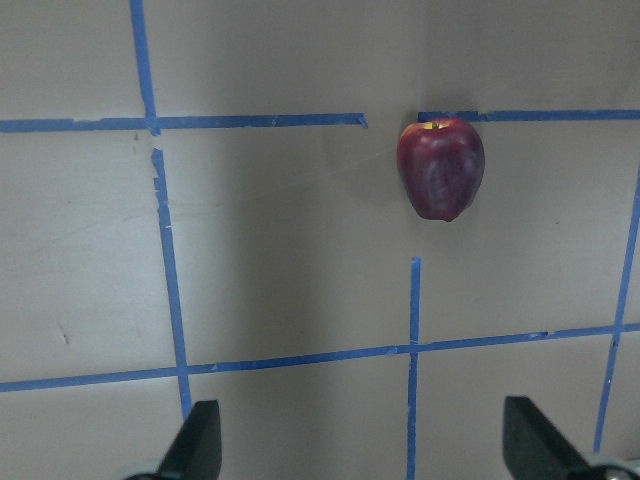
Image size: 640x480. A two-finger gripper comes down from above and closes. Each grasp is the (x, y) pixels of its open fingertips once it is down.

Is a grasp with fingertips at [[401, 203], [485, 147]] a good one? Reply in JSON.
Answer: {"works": true}

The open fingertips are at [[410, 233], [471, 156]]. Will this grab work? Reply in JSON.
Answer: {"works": false, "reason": "finger_hits_object"}

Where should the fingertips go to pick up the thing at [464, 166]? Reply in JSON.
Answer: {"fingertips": [[390, 180], [487, 162]]}

